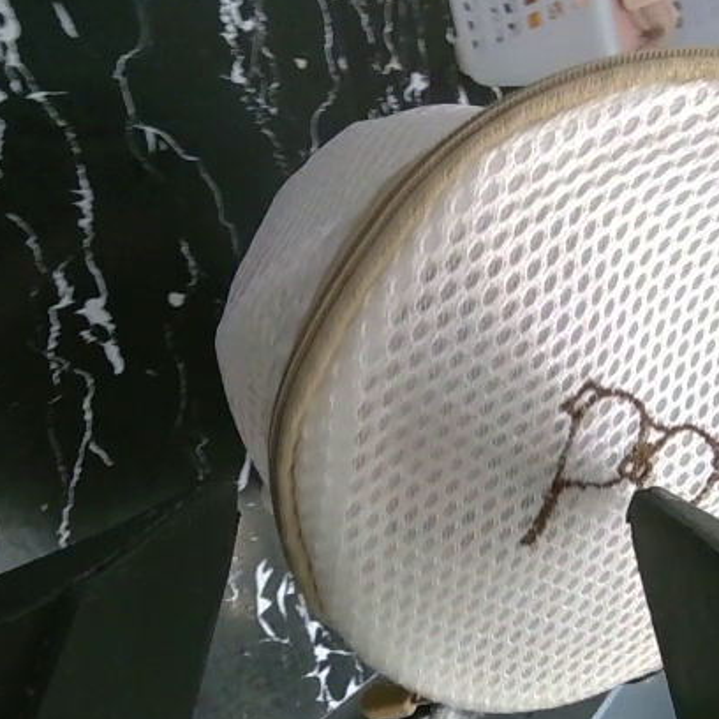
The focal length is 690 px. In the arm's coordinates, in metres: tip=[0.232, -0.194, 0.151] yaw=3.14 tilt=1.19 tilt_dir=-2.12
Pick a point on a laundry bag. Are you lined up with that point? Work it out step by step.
Laundry bag: at (621, 279)
Going straight down, the gripper lands at: (436, 497)
Gap right in the image ≈ 0.008 m
Gap up in the image ≈ 0.044 m
Image right, in the arm's axes = (cos(yaw), sin(yaw)) = (cos(3.14), sin(3.14)) = (-1.000, 0.002)
Image up, in the arm's axes = (-sin(yaw), cos(yaw)) = (-0.002, -1.000)
Move = gap right × image right + gap up × image up = 0.008 × (-1.000, 0.002) + 0.044 × (-0.002, -1.000) = (-0.008, -0.044) m
Goal = tip + move = (0.232, -0.194) + (-0.008, -0.044) = (0.224, -0.238) m
Distance to move = √((-0.008)² + (-0.044)²) = 0.045 m
Lined up (within 0.02 m)? 0.045 ≥ 0.02, so no
